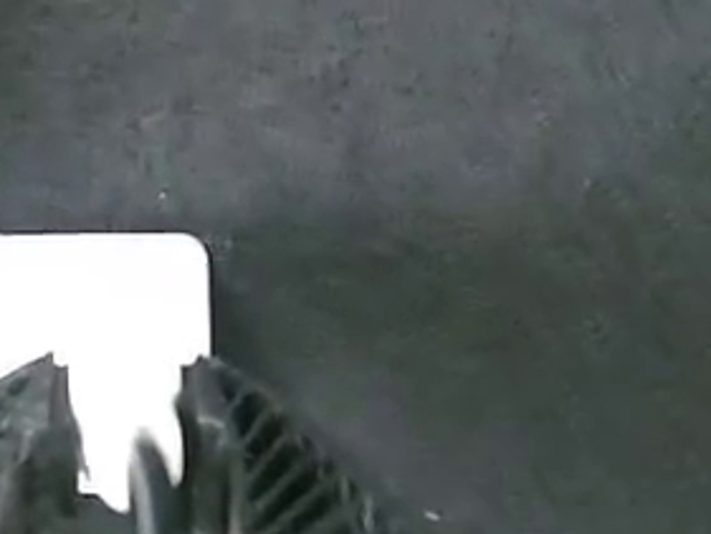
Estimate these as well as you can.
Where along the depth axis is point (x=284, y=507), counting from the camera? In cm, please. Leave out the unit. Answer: 10.9
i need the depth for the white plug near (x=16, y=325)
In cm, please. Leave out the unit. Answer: 13.8
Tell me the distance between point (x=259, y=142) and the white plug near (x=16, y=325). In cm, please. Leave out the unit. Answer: 4.0
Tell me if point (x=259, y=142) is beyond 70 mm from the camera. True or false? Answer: True.
